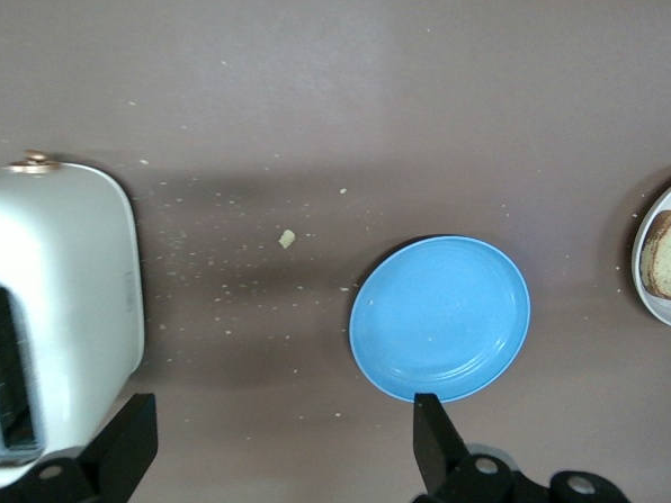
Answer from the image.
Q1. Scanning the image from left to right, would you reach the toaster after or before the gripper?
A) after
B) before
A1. B

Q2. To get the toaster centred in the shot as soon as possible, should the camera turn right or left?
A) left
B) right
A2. A

